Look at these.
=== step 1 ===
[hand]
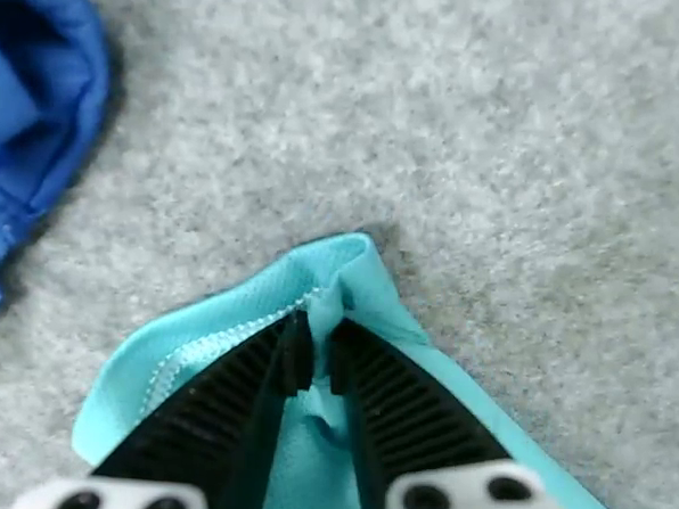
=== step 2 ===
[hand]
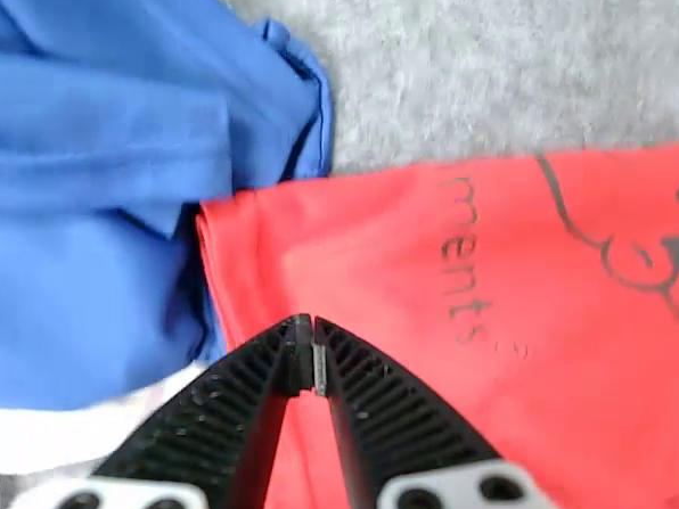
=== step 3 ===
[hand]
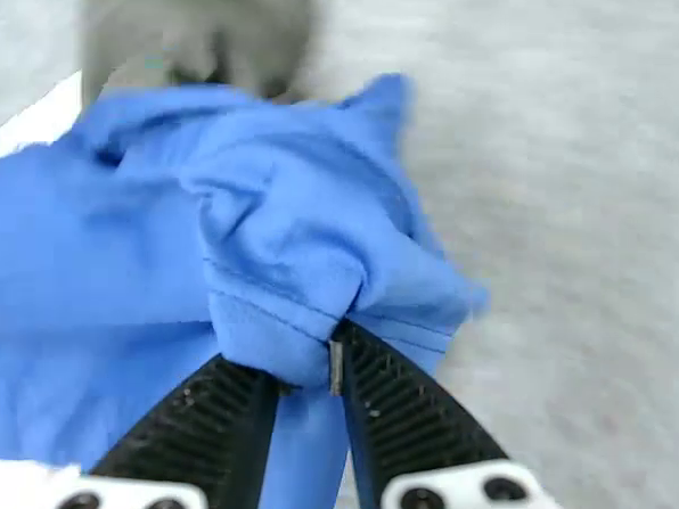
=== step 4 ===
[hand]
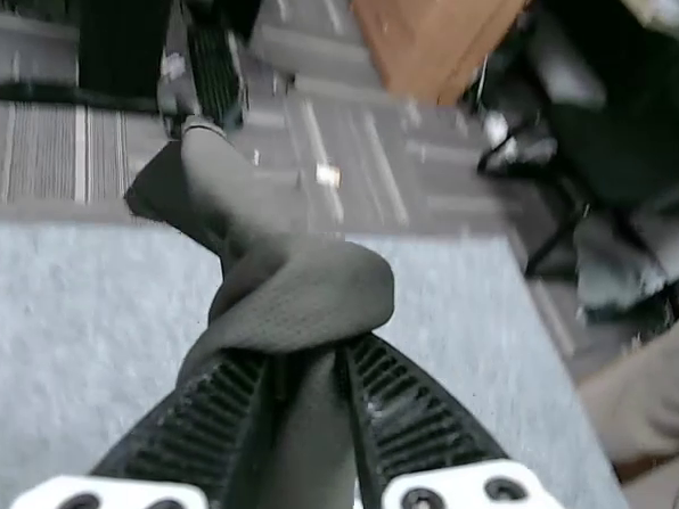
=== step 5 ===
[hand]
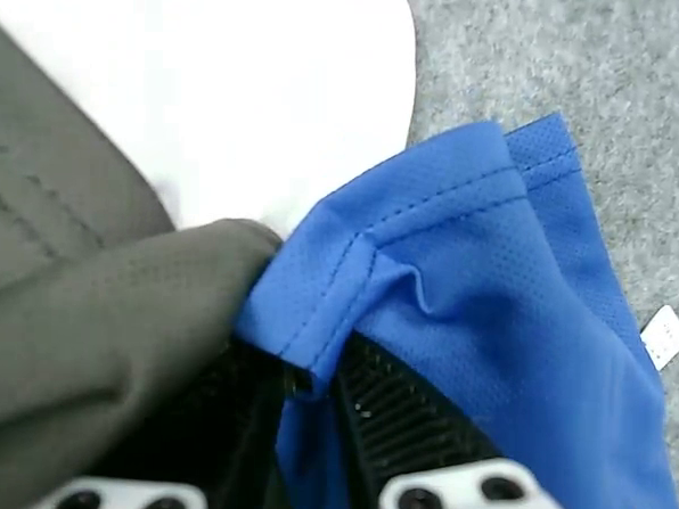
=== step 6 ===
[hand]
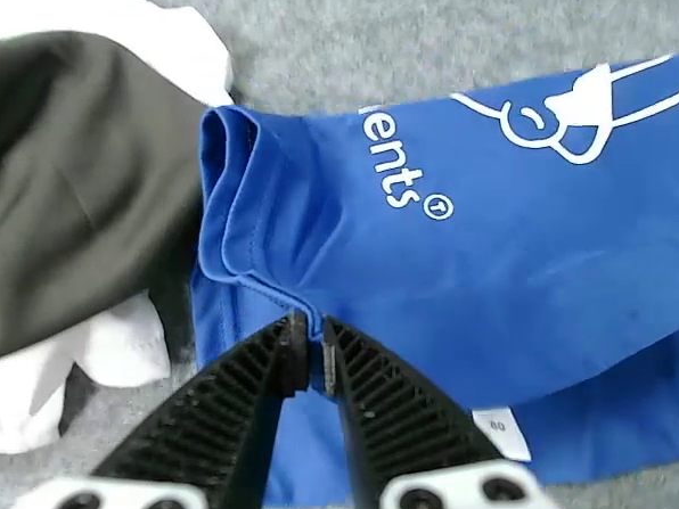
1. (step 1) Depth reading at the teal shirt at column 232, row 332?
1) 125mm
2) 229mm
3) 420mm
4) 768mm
1
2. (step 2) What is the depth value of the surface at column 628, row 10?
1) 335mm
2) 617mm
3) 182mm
3
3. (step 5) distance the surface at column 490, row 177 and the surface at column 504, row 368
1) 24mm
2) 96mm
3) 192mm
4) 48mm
4
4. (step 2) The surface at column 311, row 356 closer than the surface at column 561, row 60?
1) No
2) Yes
2
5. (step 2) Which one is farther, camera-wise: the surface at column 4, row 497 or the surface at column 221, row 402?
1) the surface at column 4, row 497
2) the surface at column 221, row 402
1
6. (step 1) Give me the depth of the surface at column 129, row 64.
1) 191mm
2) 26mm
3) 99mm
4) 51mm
3
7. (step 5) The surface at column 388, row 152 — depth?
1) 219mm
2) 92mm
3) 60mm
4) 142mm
4
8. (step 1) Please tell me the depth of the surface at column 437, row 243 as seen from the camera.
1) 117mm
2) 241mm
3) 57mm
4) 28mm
1
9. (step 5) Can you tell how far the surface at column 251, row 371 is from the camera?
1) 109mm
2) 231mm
1
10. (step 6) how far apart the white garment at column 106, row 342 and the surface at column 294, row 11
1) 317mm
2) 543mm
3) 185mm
3
